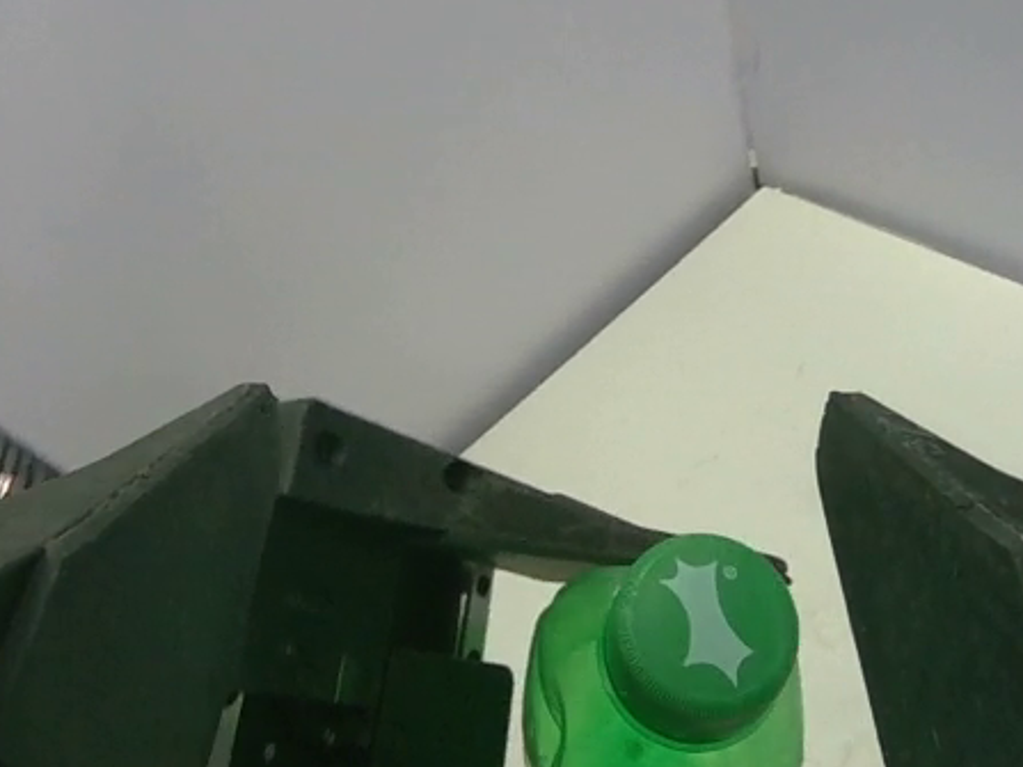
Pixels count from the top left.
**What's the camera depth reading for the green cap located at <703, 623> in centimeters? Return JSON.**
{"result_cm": 15.4}

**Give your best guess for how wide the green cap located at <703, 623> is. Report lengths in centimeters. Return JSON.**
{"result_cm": 2.9}

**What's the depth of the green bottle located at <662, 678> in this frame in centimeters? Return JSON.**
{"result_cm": 15.1}

